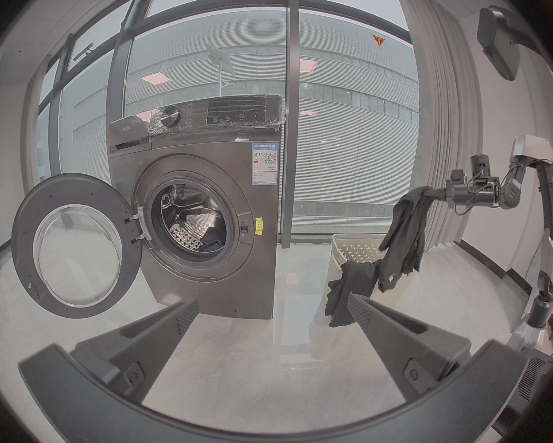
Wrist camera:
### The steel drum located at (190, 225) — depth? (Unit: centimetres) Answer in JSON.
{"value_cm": 76.2}

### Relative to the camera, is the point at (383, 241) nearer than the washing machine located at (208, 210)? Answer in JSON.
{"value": true}

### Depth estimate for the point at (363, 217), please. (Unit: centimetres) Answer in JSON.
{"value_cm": 133.3}

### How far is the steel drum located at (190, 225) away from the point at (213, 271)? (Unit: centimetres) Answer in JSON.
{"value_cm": 35.1}

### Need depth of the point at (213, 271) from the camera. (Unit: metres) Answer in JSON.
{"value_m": 0.538}

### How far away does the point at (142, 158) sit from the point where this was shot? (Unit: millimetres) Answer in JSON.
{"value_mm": 376}

